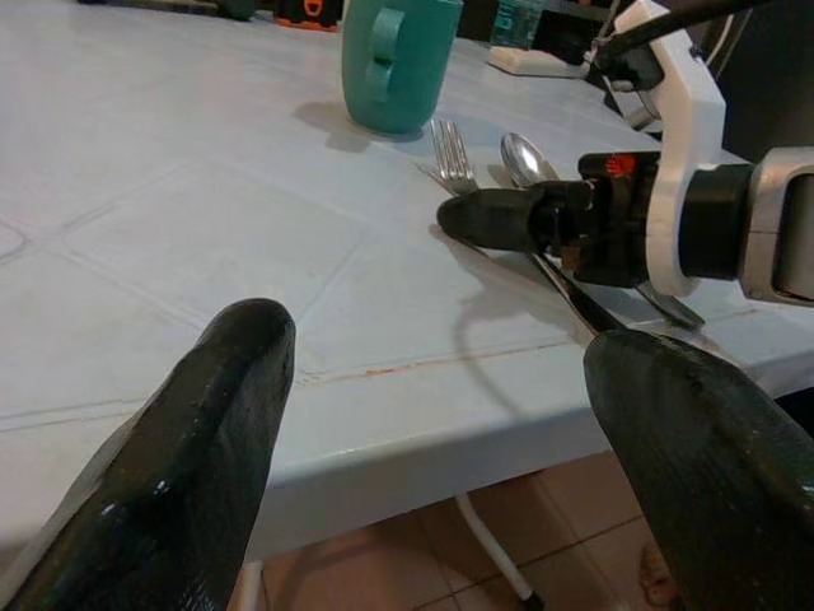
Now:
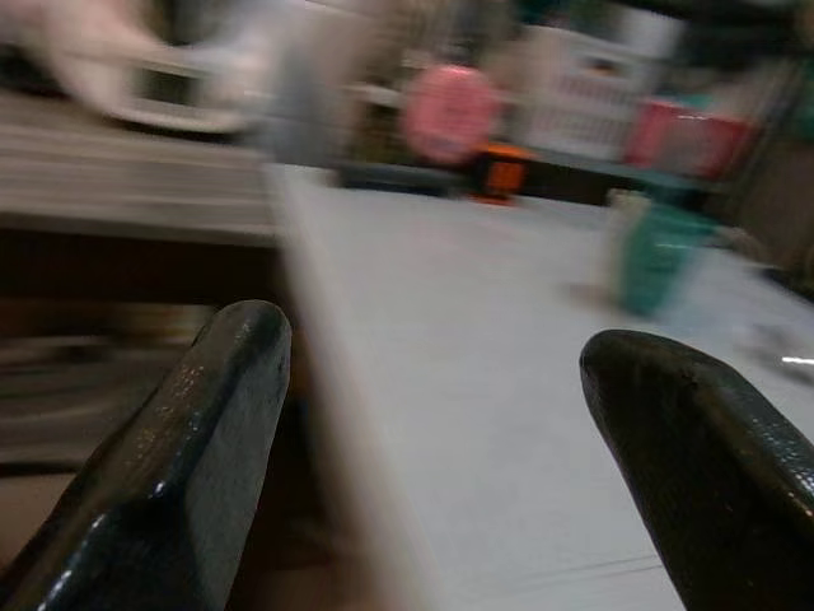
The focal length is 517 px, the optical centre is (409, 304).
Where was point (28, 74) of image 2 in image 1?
out of view
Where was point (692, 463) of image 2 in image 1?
on the gripper
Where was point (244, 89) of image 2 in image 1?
out of view
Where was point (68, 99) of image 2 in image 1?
out of view
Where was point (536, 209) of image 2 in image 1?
hidden
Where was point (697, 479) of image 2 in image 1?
on the gripper
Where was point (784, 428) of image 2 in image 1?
on the gripper
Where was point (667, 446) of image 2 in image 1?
on the gripper
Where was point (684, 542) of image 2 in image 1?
on the gripper
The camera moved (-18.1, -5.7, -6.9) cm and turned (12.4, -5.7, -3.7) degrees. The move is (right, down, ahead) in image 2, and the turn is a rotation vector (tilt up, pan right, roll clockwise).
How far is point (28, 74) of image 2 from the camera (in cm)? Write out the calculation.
Same point in image 1: out of view, so can't triangulate
Depth by eye: about 84.9 cm
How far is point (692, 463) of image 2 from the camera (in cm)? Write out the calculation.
Same point in image 1: it moves with the camera, so can't triangulate
Depth by eye: about 6.9 cm
